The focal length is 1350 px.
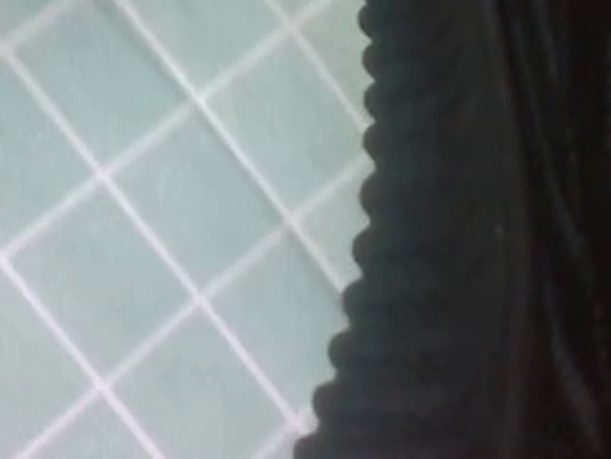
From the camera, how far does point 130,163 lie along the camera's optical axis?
1.341 ft

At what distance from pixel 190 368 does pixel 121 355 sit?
2.2 centimetres

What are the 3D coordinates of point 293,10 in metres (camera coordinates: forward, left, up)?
(0.436, 0.004, 0.071)

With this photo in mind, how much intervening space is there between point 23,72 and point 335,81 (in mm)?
103

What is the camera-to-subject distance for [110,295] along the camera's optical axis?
40.2 centimetres

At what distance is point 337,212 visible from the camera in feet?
1.43

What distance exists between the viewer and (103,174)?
40.5cm

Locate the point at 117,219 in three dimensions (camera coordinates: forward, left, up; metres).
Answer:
(0.405, 0.057, 0.003)

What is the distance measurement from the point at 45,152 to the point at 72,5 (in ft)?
0.15

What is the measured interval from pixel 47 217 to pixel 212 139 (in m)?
0.06

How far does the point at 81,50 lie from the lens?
0.41m

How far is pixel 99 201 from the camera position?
0.40m

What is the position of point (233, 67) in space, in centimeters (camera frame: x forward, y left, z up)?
(42.6, 2.3, 5.1)

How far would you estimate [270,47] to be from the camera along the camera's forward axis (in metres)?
0.43

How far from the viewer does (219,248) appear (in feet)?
1.37

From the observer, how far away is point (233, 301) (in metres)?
0.42

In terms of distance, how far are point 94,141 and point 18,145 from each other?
0.02 m
